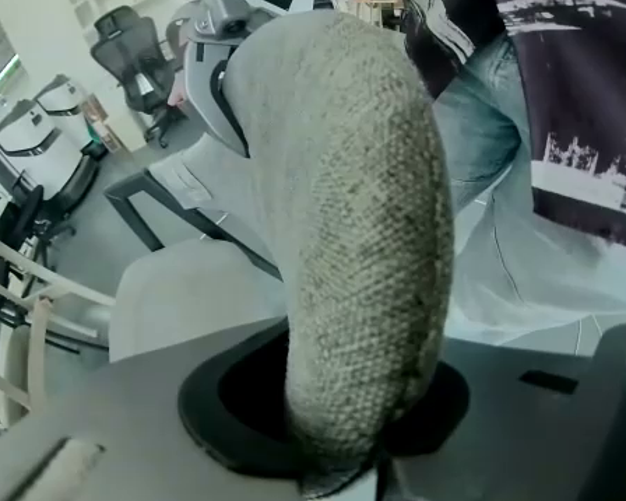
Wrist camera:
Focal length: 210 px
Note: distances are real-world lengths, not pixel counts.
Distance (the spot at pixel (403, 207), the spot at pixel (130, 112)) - 2.46 meters.
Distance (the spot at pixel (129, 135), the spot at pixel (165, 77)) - 0.75 meters.
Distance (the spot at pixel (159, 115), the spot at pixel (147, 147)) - 0.34 meters.
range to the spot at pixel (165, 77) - 1.11 meters.
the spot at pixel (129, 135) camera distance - 1.45 meters.
